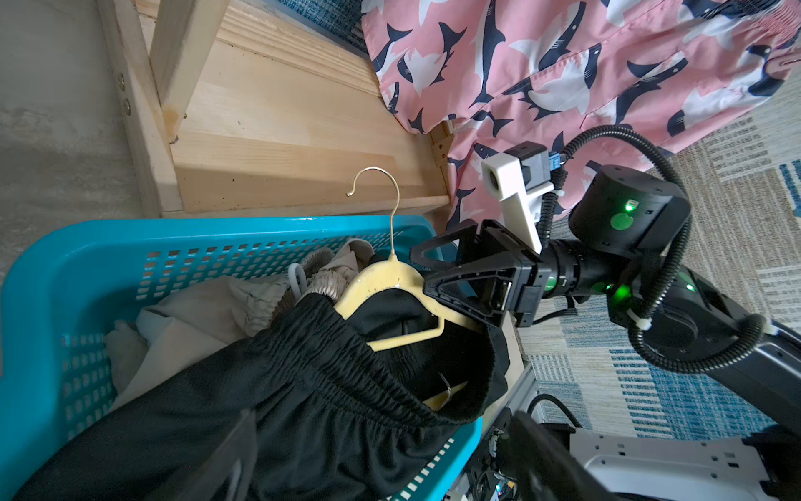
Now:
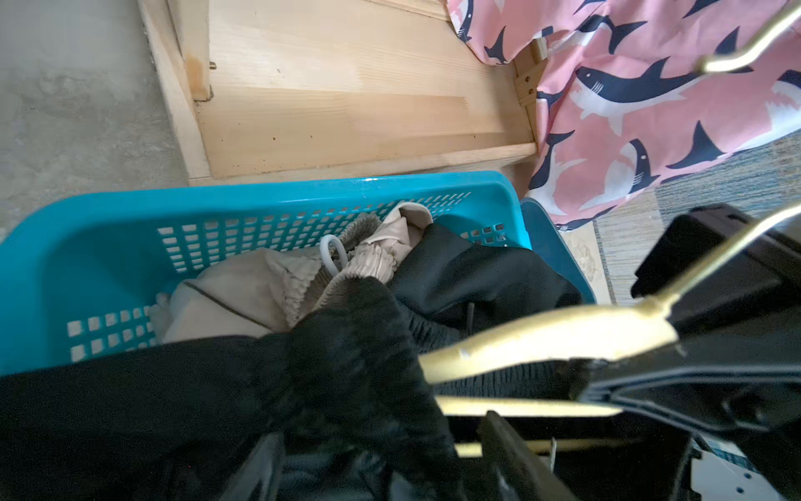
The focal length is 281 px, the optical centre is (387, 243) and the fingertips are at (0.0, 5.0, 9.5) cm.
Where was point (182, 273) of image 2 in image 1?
[140, 300]
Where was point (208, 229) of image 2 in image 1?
[189, 255]
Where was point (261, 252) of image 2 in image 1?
[224, 280]
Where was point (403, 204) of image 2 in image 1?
[352, 240]
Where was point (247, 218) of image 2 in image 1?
[225, 246]
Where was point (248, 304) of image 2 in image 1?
[214, 327]
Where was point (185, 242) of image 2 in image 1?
[162, 267]
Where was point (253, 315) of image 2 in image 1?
[220, 336]
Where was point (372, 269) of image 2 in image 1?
[334, 289]
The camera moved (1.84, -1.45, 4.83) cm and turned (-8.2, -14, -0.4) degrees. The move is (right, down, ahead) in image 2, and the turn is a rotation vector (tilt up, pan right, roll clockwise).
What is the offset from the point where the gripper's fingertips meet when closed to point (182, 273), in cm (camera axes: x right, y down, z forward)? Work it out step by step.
Match in image 1: (140, 300)
Lens distortion: small
Without the rotation = (140, 300) rotated by (8.2, 14, 0.4) degrees = (244, 252)
Parallax in x = 244 - 182 = 62 px
Pixels from centre = 244 - 387 = -143 px
Depth = (focal length * move right - pixels from centre * move ahead) / parallax = (281 * 1.84 - (-143) * 4.83) / 62 = (517.04 - (-690.69)) / 62 = 1207.73 / 62 = 19.5 cm
Right of the camera = (x - centre x) * depth / focal length = (182 - 387) * 19.5 / 281 = -14.2 cm
Down from the camera = (y - centre y) * depth / focal length = (273 - 243) * 19.5 / 281 = 2.1 cm
From the fingertips = (right, down, depth) - fingertips = (-14.2, 2.1, 19.5) - (0.0, 5.0, 9.5) = (-14.2, -2.9, 10.0) cm
Between the fingers? no
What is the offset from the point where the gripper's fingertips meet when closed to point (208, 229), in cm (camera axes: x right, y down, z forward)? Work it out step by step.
Match in image 1: (189, 255)
Lens distortion: small
Without the rotation = (189, 255) rotated by (8.2, 14, 0.4) degrees = (278, 215)
Parallax in x = 278 - 208 = 70 px
Pixels from centre = 278 - 387 = -109 px
Depth = (focal length * move right - pixels from centre * move ahead) / parallax = (281 * 1.84 - (-109) * 4.83) / 70 = (517.04 - (-526.47)) / 70 = 1043.51 / 70 = 14.9 cm
Right of the camera = (x - centre x) * depth / focal length = (208 - 387) * 14.9 / 281 = -9.5 cm
Down from the camera = (y - centre y) * depth / focal length = (229 - 243) * 14.9 / 281 = -0.7 cm
From the fingertips = (right, down, depth) - fingertips = (-9.5, -0.7, 14.9) - (0.0, 5.0, 9.5) = (-9.5, -5.7, 5.4) cm
Between the fingers? no
